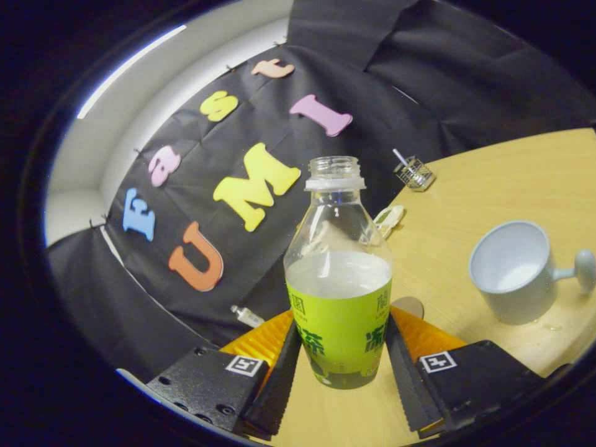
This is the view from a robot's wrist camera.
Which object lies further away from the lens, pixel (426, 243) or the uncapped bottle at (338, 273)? Farther: pixel (426, 243)
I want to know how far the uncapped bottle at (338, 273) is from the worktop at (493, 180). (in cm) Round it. They're about 40 cm apart.
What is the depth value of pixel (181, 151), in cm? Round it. The camera is 89 cm from pixel (181, 151).
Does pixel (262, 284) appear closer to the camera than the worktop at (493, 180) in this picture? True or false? false
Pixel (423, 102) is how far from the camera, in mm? Looks like 654 mm.
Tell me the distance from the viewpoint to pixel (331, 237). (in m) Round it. Roughly 0.10 m.
